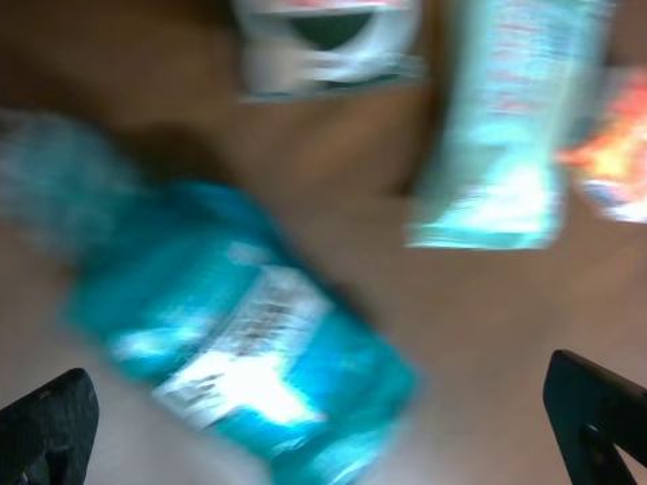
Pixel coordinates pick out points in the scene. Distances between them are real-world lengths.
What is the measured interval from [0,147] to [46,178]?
0.052 feet

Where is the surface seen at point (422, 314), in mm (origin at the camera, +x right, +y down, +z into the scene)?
(50, 36, 222)

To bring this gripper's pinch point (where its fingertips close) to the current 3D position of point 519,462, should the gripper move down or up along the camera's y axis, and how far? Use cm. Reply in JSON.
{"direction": "down", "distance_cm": 10.8}

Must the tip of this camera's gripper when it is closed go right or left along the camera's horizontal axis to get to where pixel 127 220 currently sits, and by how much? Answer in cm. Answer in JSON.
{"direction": "left", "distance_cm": 6.5}

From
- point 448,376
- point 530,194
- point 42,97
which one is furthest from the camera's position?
point 448,376

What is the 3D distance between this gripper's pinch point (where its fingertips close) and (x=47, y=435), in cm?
5.0

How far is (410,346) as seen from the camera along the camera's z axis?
22.4 centimetres

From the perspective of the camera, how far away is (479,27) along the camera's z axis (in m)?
0.17

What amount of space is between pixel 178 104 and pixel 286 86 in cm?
4.0

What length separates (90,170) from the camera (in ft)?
0.49

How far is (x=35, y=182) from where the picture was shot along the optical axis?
14.2cm

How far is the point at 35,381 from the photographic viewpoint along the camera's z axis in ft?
0.51

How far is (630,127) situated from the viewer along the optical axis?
24.0 centimetres

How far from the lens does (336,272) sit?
0.640 ft

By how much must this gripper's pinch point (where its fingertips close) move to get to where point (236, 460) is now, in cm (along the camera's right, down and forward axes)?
(-3.6, 6.4, 10.1)

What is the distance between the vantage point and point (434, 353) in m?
0.23

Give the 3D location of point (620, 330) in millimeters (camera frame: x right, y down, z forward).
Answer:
(199, 59, 297)

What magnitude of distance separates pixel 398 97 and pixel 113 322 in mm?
142

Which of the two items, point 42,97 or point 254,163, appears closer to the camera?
point 42,97

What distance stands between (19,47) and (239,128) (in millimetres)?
74

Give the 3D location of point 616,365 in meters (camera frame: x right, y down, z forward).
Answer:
(0.201, 0.085, 0.304)

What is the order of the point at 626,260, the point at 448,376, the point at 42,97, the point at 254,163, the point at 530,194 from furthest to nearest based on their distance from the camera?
the point at 626,260
the point at 448,376
the point at 530,194
the point at 254,163
the point at 42,97

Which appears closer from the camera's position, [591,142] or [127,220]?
[127,220]

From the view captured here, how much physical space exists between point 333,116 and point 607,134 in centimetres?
15.4

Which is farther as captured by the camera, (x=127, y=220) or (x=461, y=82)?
(x=461, y=82)

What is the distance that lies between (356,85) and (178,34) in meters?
0.07

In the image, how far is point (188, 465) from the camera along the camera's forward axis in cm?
18.7
